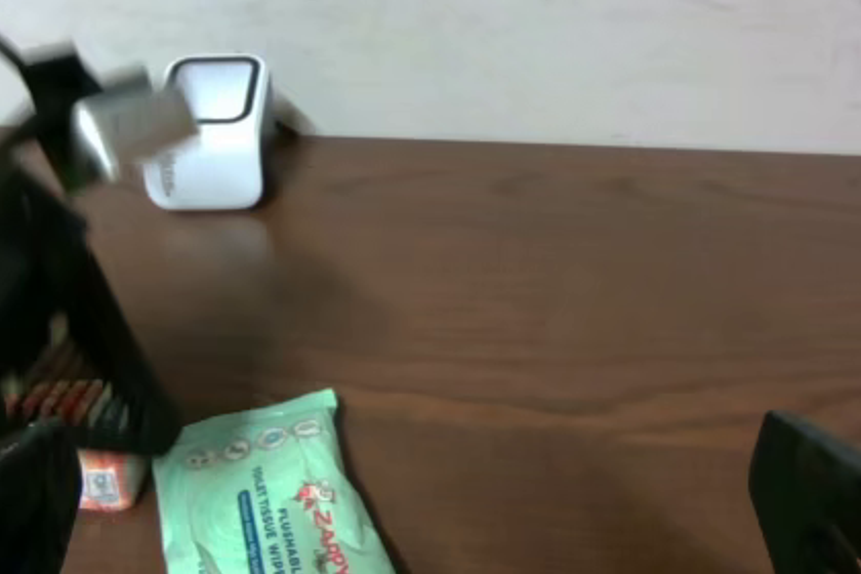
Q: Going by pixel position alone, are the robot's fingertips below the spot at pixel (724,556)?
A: no
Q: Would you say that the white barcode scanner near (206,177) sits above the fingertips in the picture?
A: yes
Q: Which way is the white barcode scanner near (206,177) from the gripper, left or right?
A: left
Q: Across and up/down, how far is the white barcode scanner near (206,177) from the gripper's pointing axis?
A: 150 mm left; 92 mm down
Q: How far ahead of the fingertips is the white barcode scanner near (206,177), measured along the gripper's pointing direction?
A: approx. 387 mm
